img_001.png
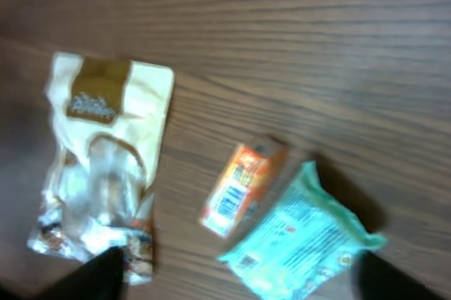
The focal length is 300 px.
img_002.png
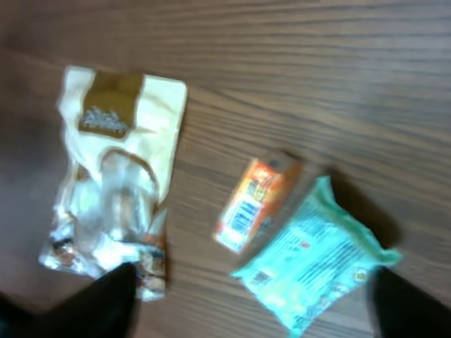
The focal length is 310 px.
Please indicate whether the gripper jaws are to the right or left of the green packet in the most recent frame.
left

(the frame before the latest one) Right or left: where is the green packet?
right

